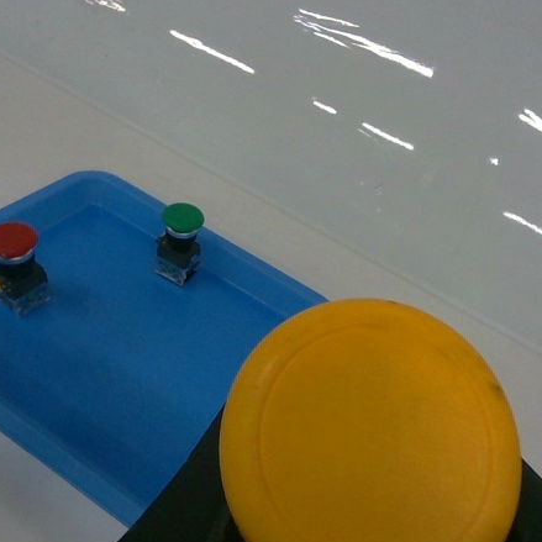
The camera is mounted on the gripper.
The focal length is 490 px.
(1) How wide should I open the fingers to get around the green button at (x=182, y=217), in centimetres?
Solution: 3.7 cm
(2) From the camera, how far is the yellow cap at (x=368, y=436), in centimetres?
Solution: 6.4 cm
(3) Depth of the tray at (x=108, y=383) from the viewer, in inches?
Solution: 15.4 in
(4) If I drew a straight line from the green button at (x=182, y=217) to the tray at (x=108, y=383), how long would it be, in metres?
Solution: 0.153 m
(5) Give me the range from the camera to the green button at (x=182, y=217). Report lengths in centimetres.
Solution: 44.0 cm
